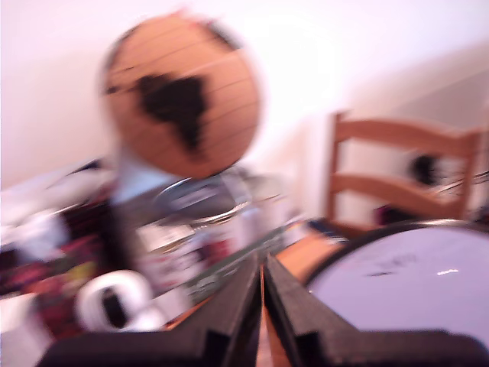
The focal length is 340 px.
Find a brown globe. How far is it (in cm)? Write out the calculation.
Pixel: (180, 95)
Edge pixels: (151, 19), (214, 172)
Apparent size = √((214 - 151)² + (172 - 19)²) = 165 px
Physical size ≈ 23.1 cm
Distance from the camera = focal length × physical size / apparent size = 340 × 23.1 / 165 = 47.6 cm
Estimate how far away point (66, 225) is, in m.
0.496
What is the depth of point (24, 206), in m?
0.466
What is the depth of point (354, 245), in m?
0.364
